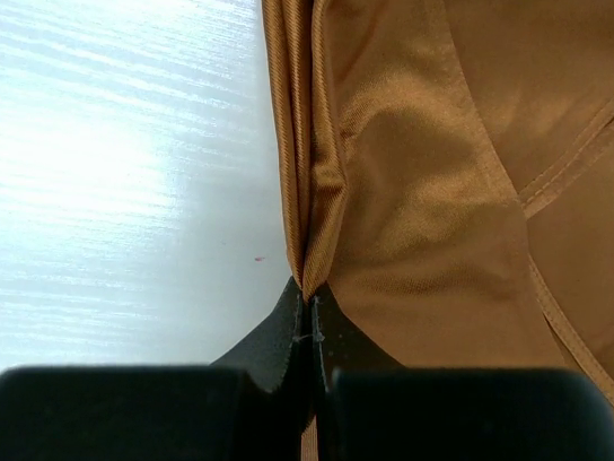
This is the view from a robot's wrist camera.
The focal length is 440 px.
Should the hand be moved left or right to match up with the cloth at x=440, y=162?
right
Report the distance the cloth at x=440, y=162 lies ahead of the fingertips along the gripper's heading.
0.042 m
